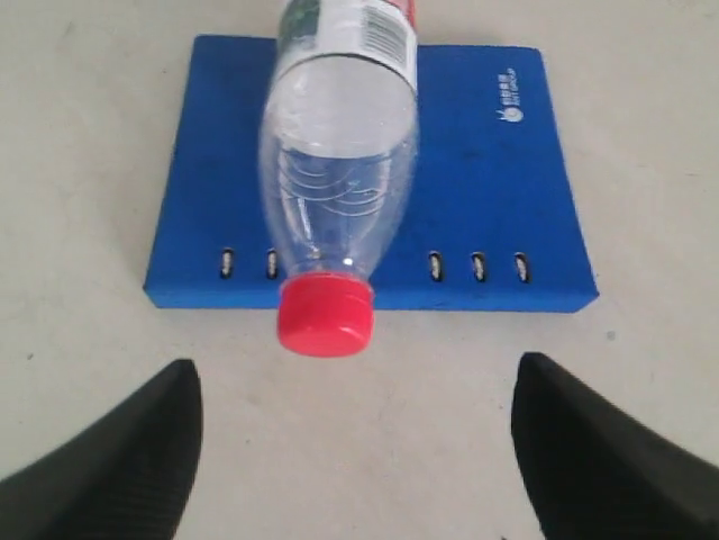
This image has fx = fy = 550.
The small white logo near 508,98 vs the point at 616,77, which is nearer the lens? The small white logo near 508,98 is nearer the lens.
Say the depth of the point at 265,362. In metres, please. Approximately 0.239 m.
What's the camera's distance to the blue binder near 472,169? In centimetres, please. About 26.3 cm.
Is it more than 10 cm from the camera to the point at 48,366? Yes.
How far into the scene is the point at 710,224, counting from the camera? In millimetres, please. The depth is 291 mm.
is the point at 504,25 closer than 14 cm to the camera No.
